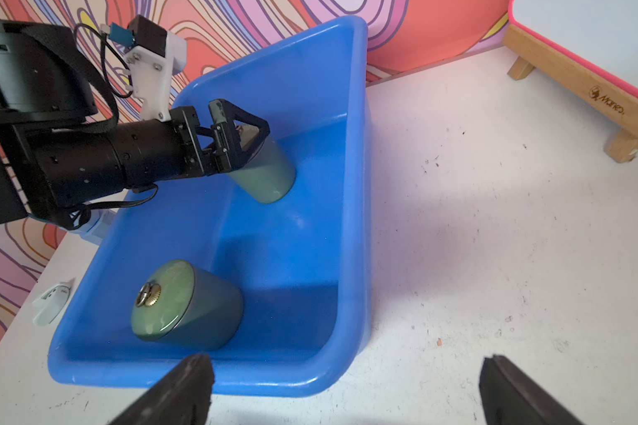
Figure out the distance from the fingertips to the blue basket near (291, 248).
11.5 in
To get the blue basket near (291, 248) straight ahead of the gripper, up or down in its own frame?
down
